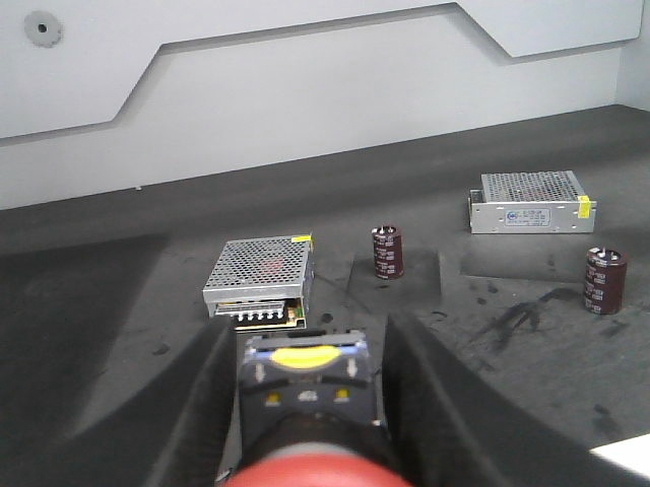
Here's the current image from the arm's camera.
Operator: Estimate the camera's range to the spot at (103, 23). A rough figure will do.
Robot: 803 mm.
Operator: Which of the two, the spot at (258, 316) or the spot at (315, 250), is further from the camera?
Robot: The spot at (315, 250).
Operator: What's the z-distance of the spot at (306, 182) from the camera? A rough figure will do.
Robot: 853 mm.
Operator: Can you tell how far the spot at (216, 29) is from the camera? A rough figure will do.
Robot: 835 mm.
